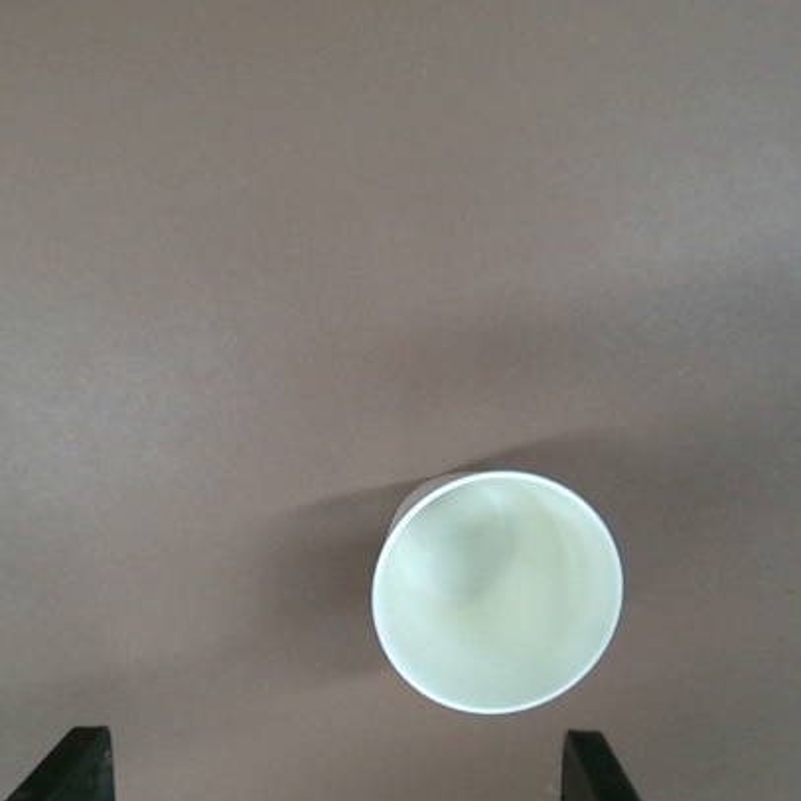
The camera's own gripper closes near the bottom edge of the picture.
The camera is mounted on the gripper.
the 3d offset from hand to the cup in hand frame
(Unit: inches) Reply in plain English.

The fingertips need to go 2.3 in right, 0.4 in up and 6.0 in forward.

